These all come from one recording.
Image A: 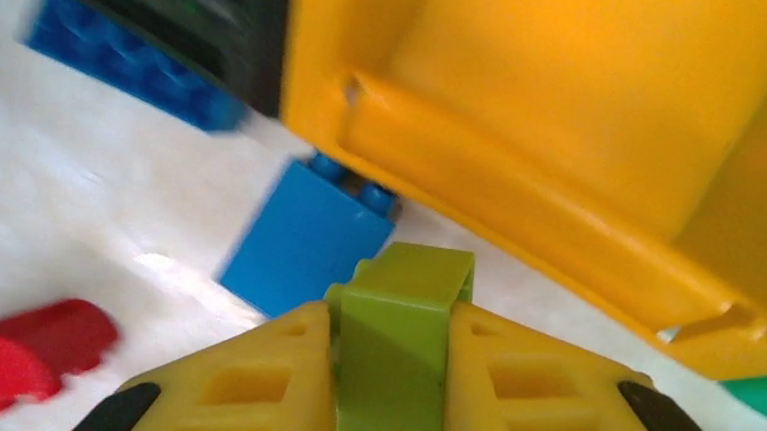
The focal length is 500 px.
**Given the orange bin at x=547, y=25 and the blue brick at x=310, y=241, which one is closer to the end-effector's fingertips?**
The blue brick.

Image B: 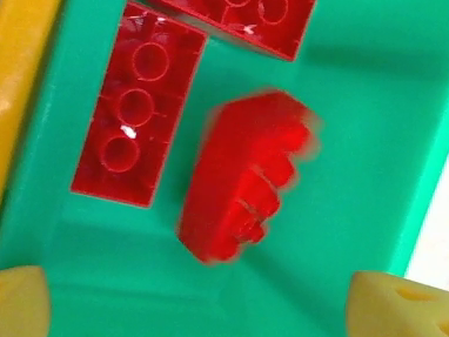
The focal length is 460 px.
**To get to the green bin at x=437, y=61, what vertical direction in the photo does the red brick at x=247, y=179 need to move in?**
Up.

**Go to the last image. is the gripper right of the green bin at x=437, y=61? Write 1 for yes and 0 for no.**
0

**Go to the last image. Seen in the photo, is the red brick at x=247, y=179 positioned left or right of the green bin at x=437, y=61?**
Left.

